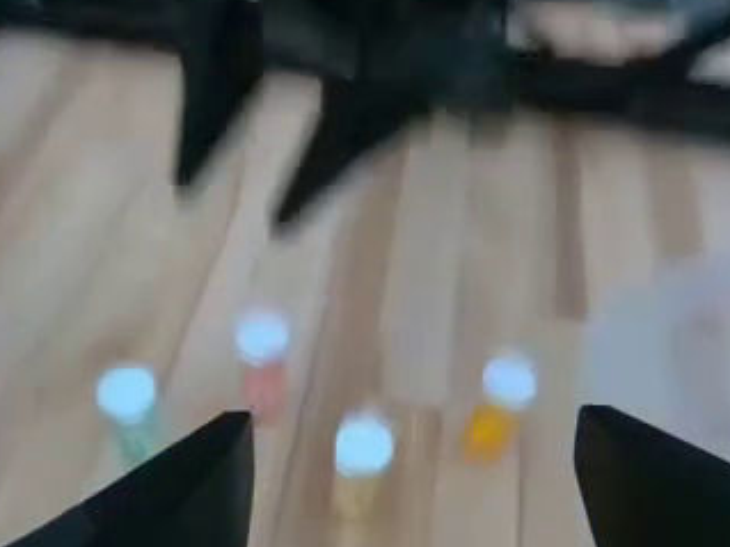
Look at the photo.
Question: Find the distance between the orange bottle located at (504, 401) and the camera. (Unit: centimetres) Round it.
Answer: Estimated at 36 centimetres.

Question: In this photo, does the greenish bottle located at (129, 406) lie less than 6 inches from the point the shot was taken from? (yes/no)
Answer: no

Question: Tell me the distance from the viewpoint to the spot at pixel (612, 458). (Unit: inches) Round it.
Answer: Approximately 4 inches.

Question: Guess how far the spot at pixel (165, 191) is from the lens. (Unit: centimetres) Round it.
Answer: It's 51 centimetres away.

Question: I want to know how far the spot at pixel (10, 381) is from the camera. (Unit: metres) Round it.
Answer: About 0.40 metres.

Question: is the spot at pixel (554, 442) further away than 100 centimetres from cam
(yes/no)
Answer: no

